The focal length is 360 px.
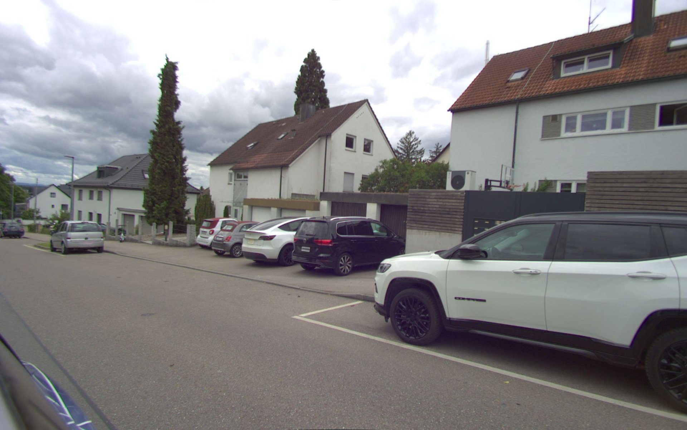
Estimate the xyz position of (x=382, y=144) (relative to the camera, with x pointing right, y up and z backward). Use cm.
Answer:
(344, 523, -2779)

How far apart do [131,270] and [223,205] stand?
20.3 meters

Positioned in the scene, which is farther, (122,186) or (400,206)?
(122,186)

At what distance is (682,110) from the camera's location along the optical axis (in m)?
14.8

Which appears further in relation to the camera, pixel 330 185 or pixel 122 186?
pixel 122 186

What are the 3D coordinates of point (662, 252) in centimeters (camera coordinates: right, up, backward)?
(273, -31, -301)

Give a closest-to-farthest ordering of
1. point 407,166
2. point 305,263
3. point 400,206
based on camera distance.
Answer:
point 305,263, point 400,206, point 407,166

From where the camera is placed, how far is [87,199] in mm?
46731

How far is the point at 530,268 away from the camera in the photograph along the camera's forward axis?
11.8 ft

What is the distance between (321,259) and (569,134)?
1227 cm

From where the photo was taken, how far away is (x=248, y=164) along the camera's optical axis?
88.7 feet

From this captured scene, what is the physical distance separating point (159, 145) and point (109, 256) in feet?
36.6

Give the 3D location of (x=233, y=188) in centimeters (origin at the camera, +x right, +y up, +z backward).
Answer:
(-830, 194, -2833)

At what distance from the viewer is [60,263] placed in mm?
13136

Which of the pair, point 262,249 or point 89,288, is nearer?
point 89,288

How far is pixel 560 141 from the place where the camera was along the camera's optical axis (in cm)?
1518

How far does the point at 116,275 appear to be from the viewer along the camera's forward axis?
34.1 feet

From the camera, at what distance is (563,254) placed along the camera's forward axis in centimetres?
350

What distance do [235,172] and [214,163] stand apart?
515 centimetres

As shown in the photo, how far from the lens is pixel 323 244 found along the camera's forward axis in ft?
31.9

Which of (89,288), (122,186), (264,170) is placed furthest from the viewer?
(122,186)

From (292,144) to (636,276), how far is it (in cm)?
2415

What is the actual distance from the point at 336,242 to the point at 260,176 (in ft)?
55.7
